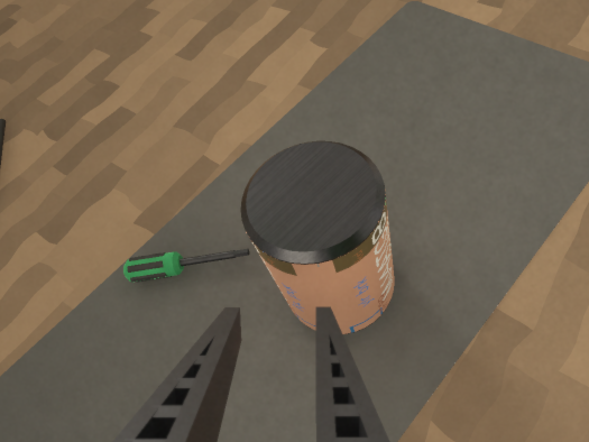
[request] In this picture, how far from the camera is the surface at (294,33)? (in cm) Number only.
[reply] 48.8
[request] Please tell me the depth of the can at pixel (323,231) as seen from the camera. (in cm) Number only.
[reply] 23.0
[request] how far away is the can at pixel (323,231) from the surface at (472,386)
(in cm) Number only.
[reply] 13.9
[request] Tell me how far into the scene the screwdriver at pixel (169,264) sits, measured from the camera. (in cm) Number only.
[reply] 35.3
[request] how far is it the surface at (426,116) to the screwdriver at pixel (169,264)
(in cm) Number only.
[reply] 23.2
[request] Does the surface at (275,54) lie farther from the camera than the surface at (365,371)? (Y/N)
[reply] Y
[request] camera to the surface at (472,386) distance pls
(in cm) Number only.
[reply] 28.4
